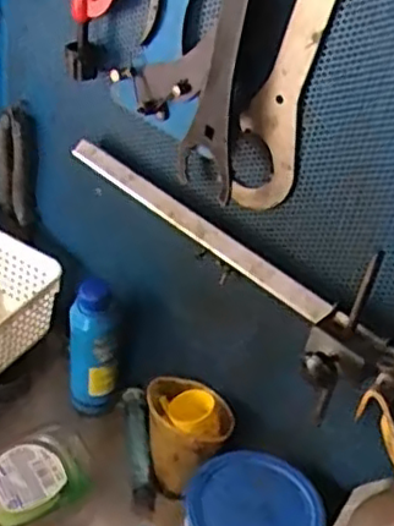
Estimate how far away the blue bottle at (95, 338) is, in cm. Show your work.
Opposite edges: (92, 277), (92, 415)
Actual size ~ 13.3 cm
Apparent size = 415 - 277 = 138 px
Focal length ~ 760 px
Depth = focal length * actual size / apparent size = 760 * 13.3 / 138 = 73.2 cm
